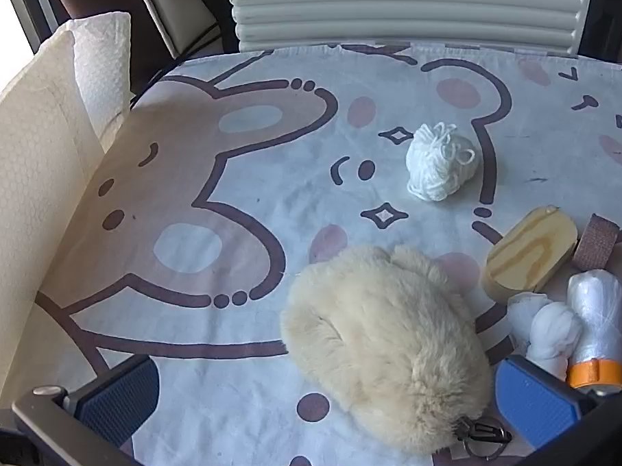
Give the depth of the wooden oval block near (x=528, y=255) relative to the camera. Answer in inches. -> I'd estimate 14.0in.
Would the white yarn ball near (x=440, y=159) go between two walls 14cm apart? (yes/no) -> Yes
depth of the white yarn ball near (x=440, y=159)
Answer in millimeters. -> Depth: 394mm.
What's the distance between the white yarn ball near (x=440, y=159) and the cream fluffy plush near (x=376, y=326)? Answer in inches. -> That's roughly 6.8in.
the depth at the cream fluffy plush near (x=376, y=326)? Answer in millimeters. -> Close to 278mm.
